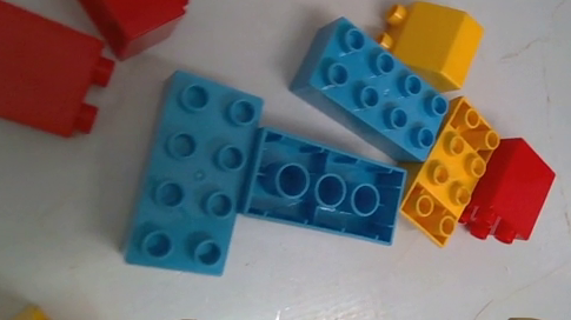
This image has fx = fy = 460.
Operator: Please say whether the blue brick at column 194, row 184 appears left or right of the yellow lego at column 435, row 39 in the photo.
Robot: left
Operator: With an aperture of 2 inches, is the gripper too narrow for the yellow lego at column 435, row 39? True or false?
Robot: false
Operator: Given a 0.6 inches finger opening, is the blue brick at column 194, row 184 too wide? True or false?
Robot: true
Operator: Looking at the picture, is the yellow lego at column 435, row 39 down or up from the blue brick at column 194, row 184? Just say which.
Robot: up
